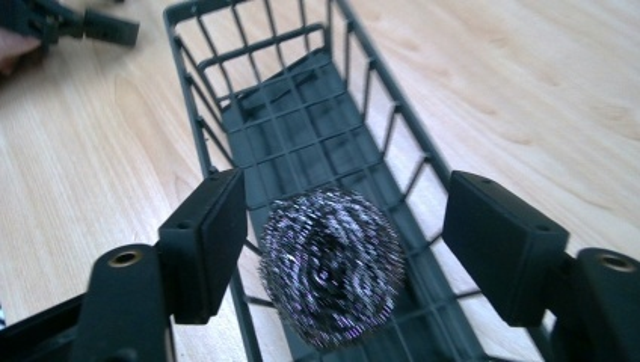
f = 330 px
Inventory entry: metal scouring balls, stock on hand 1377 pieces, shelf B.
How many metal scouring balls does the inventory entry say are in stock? 1377 pieces
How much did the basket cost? I can't tell the basket's price from this photo.
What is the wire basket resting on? The basket is resting on a light surface with a wood-grain look.
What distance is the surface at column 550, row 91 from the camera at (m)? About 0.255 m.
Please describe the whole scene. A dark wire basket sits on a light wood-grain surface, with a shiny metal scouring ball inside it. Two black gripper fingers reach in from the lower left and right, on either side of the ball. Another dark object is partly visible at the top left.
